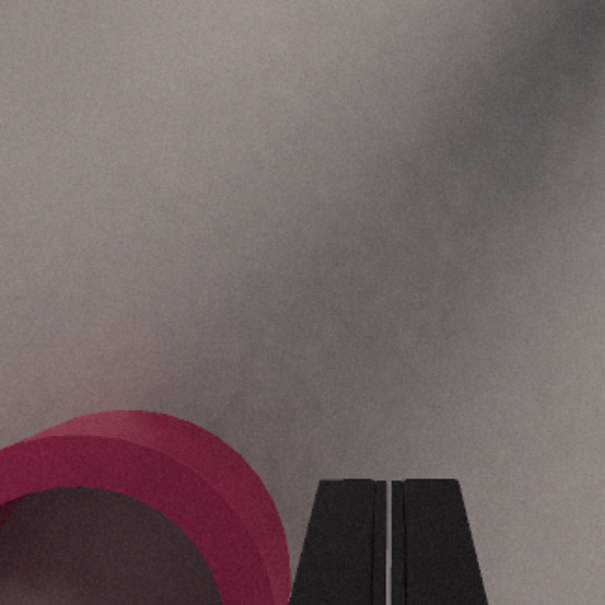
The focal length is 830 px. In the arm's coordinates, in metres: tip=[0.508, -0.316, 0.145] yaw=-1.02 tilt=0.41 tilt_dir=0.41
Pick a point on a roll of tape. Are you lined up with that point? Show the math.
Roll of tape: pixel (93, 451)
Where the gripper would land: (362, 394)
Error right in the image ≈ -0.067 m
Error up in the image ≈ -0.008 m
Image right, in the arm's axes = (cos(yaw), sin(yaw)) = (cos(-1.02), sin(-1.02)) = (0.523, -0.852)
Image up, in the arm's axes = (-sin(yaw), cos(yaw)) = (0.852, 0.523)
Move = error right · image right + error up · image up = -0.067 · (0.523, -0.852) + (-0.008) · (0.852, 0.523) = (-0.042, 0.053) m
Goal = tip + move = (0.508, -0.316) + (-0.042, 0.053) = (0.466, -0.263) m
Distance to move = √((-0.042)² + 0.053²) = 0.068 m
Lined up (within 0.02 m)? 0.068 ≥ 0.02, so no
